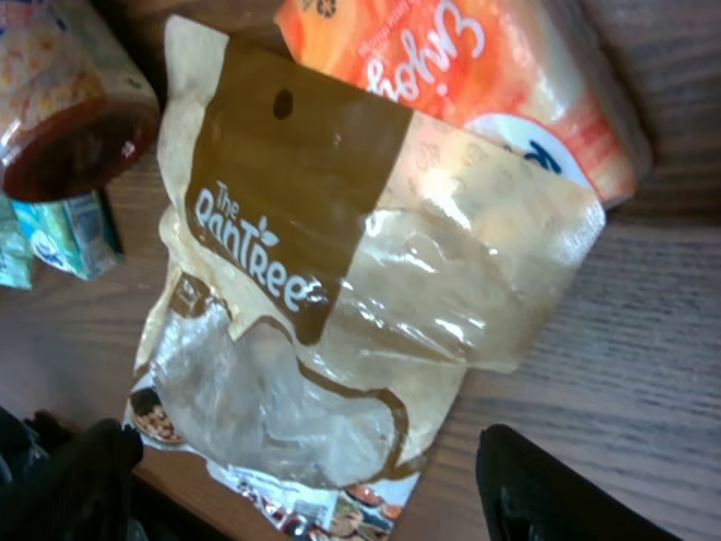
Is distance camera to the spot at (446, 105) smaller than 20 cm?
1) No
2) Yes
Answer: 2
Relative to the camera, is the spot at (585, 457) nearer than the spot at (131, 364)?
1) No
2) Yes
Answer: 2
Find the depth of the spot at (77, 110).
1) 8.3 cm
2) 14.3 cm
Answer: 2
How far would I have to move to get from the spot at (131, 364) to the spot at (711, 346) in a straight line?
1) 7.1 cm
2) 18.7 cm
3) 30.4 cm
4) 11.5 cm
Answer: 3
Distance of the spot at (711, 346) from the lens?
1) 7.0 cm
2) 12.1 cm
3) 4.1 cm
Answer: 2
What depth does the camera see the spot at (68, 26) at?
1) 23.7 cm
2) 14.5 cm
Answer: 2
